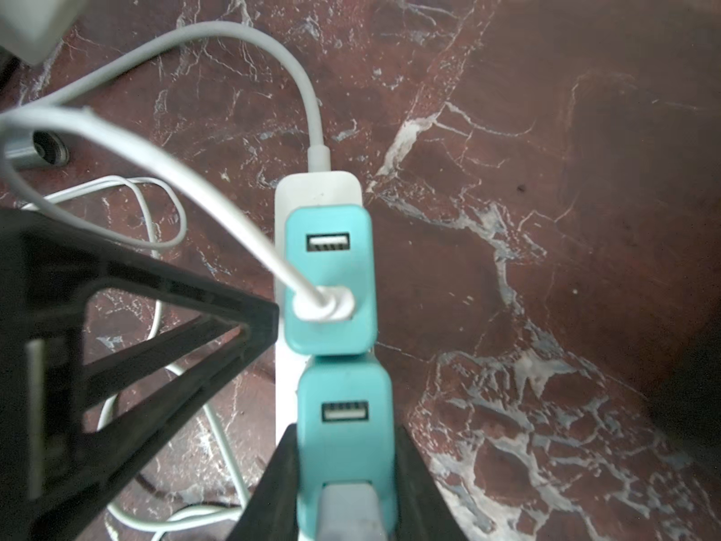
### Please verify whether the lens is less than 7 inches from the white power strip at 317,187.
Yes

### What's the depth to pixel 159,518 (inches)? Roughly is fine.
About 6 inches.

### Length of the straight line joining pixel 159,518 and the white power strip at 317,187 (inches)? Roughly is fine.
About 7 inches, straight-line.

